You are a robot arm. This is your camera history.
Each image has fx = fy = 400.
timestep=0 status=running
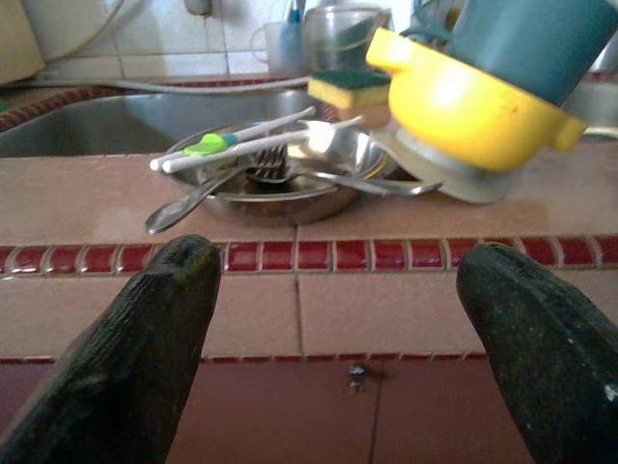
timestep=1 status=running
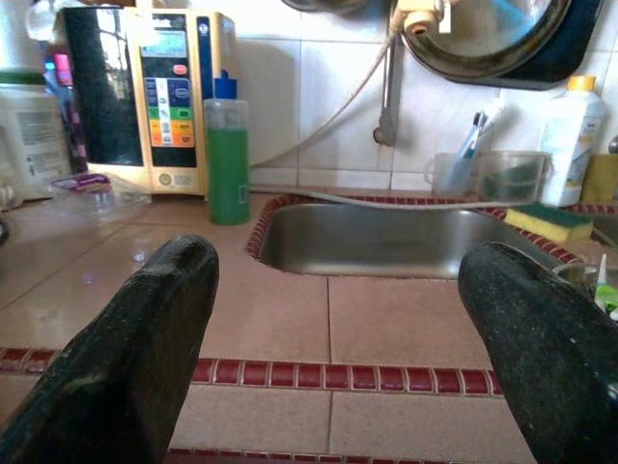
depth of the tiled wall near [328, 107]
Around 28.6 inches
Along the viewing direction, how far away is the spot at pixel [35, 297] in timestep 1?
Around 13.9 inches
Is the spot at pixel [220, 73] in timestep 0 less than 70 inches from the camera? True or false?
True
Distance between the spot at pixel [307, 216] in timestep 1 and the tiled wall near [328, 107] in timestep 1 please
Around 8.3 inches
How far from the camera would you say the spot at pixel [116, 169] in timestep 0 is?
Around 12.1 inches
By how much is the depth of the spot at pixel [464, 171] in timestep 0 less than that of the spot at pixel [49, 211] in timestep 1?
12.9 inches
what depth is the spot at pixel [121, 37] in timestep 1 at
Around 21.1 inches
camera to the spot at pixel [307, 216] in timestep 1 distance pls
Around 27.4 inches
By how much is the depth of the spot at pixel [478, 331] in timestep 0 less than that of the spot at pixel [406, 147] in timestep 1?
26.0 inches
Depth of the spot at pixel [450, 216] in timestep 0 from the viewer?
Around 9.0 inches
